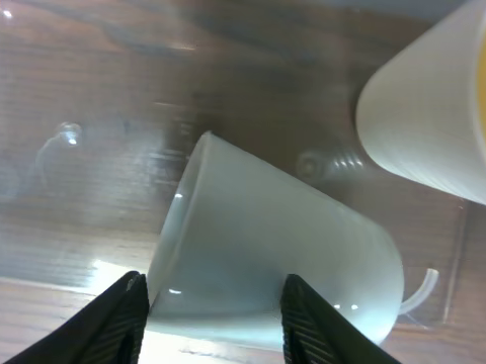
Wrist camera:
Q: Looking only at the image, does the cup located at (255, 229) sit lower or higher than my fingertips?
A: higher
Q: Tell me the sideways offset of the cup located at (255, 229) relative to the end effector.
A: 1.5 centimetres right
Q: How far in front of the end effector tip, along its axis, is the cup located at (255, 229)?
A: 2.3 centimetres
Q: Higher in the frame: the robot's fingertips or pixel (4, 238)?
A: pixel (4, 238)
